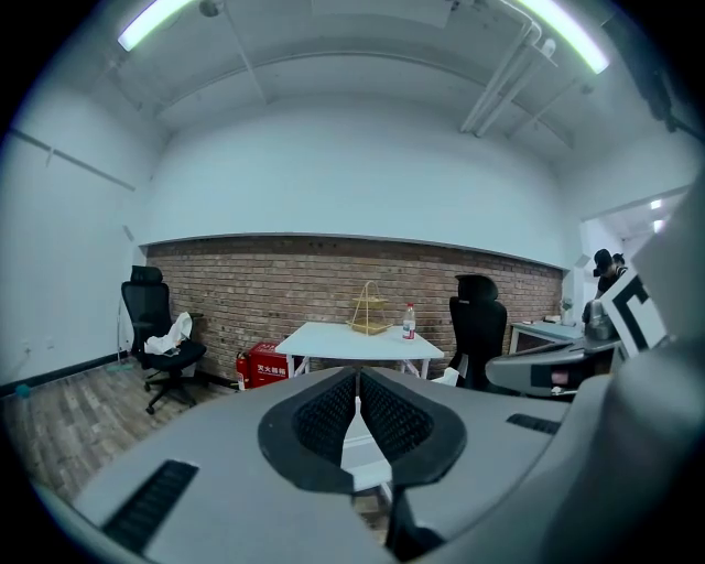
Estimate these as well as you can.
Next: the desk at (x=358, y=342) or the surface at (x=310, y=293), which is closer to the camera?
desk at (x=358, y=342)
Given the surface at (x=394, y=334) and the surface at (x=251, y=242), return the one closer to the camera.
surface at (x=394, y=334)
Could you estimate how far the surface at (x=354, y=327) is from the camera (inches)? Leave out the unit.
42.7
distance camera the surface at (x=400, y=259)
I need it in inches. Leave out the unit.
51.5
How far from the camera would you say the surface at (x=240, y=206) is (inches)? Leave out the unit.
45.2
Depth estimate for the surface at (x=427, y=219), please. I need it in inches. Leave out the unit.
46.5
